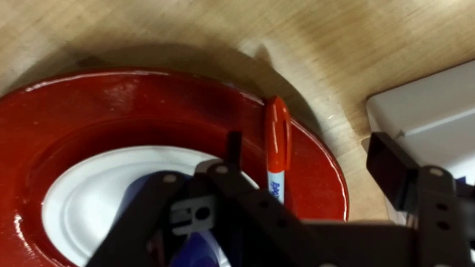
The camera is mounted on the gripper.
Q: will need to grip the red cap @ <278, 135>, how wide is it
[mm]
A: My estimate is 14 mm.
Q: Could you estimate how far the red plate @ <106, 93> is from the camera in mm?
A: Estimated at 152 mm.
Q: If I'm looking through this camera, how far away is the white case @ <458, 105> in mm?
A: It's 152 mm away.
